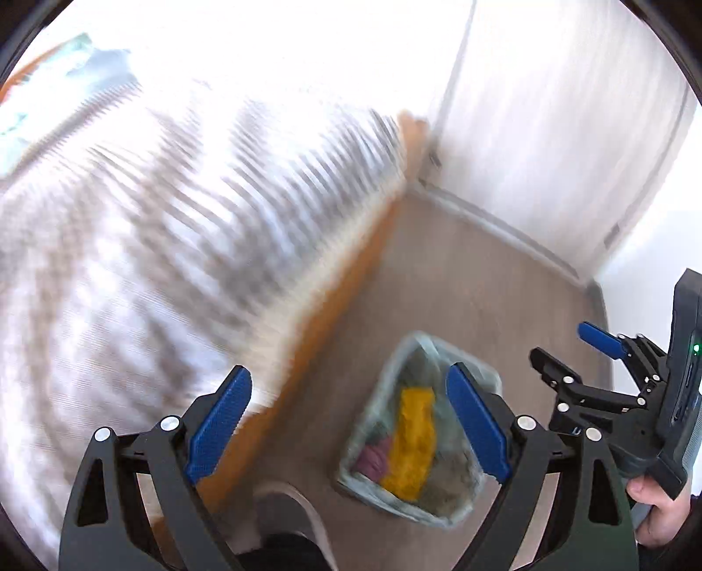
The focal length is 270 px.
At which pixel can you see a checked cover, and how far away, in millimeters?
[154, 220], 114 millimeters

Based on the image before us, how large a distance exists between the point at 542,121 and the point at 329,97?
779 millimetres

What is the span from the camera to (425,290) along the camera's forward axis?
2.327ft

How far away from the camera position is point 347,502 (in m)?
0.397

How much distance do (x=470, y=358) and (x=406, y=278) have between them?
0.363m

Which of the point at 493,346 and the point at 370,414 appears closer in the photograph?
the point at 370,414

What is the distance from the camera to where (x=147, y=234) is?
10.4 centimetres

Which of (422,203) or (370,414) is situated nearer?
(370,414)

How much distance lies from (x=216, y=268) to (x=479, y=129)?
3.076 ft

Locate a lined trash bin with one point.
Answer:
[483,378]

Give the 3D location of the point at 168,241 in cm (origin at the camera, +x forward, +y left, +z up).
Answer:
(11.1, 8.9, 2.7)

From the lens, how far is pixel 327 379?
0.541 metres

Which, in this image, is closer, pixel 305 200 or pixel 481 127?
pixel 305 200

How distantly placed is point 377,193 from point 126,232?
0.235m

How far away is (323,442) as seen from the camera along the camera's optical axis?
0.463 m

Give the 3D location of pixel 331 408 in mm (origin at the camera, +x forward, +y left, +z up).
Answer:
(507, 31, -225)

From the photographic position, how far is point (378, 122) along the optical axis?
0.238 meters

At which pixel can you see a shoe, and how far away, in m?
[285,505], 0.357 m

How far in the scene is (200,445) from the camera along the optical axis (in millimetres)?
61

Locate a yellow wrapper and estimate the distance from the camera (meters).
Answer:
[413, 444], 0.428 meters

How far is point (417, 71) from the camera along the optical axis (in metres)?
0.642
